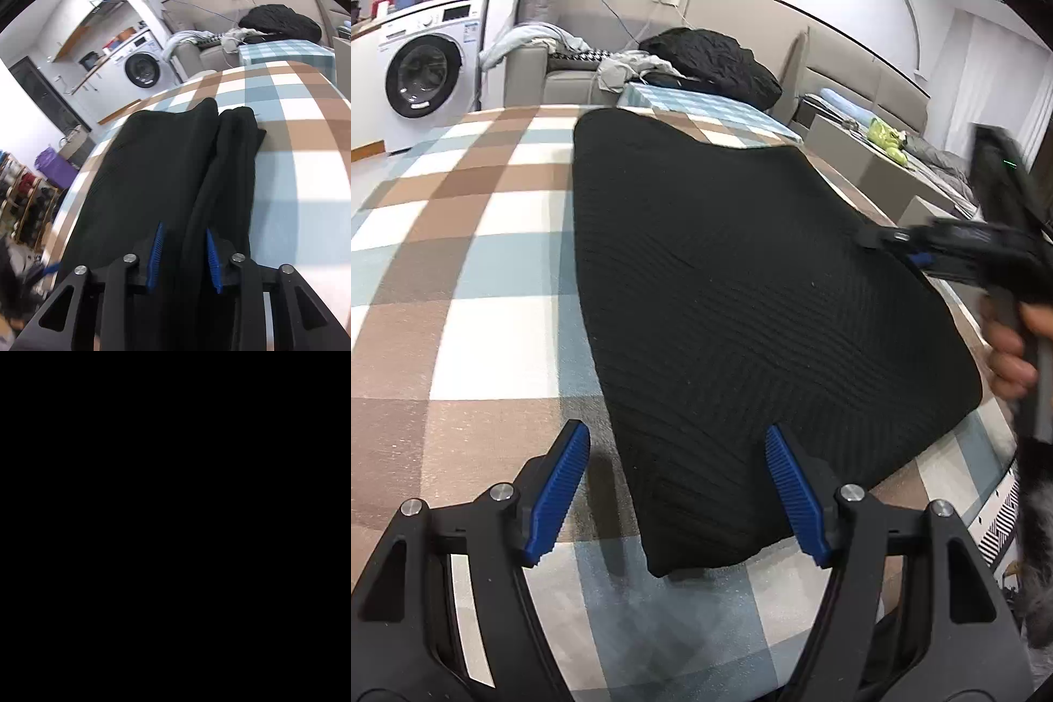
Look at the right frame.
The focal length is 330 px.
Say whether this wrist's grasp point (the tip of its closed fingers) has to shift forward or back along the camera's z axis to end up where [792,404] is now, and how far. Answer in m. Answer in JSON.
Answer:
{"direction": "forward", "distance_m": 0.026}

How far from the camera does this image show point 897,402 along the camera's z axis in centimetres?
18.1

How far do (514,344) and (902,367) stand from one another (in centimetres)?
24.4

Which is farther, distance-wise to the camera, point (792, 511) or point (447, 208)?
point (447, 208)

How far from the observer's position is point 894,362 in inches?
7.84

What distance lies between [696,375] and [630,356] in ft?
0.099

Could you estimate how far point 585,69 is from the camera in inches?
47.97

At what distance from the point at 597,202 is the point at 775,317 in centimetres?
13.5

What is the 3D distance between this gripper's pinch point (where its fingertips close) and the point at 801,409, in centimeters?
6.6

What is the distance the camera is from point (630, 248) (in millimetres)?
178

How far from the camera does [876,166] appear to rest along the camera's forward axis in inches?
28.85

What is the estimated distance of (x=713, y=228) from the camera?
21.9 centimetres

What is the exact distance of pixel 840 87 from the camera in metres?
2.450

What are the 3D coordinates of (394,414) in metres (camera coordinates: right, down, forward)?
(-0.153, 0.034, 0.109)

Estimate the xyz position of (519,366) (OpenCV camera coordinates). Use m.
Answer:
(-0.093, 0.009, 0.152)

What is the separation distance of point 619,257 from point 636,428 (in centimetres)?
9.7

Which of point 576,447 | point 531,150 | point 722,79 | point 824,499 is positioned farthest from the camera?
point 722,79

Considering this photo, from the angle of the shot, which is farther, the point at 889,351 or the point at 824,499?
the point at 889,351

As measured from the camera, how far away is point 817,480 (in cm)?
8.6

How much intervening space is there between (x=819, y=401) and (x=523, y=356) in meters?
0.157

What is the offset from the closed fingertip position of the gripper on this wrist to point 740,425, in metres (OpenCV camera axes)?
(0.028, 0.002, 0.007)

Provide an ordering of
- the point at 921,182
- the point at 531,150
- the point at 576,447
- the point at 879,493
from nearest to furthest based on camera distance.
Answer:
the point at 576,447 → the point at 879,493 → the point at 531,150 → the point at 921,182

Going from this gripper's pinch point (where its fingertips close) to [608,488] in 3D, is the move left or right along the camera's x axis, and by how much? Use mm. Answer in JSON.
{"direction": "left", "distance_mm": 29}

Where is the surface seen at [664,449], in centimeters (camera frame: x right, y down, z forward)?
(-1.4, 3.6, 11.8)

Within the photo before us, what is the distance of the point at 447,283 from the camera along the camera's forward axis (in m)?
0.164

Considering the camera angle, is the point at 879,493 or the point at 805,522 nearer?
the point at 805,522

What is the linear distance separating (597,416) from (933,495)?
0.749ft
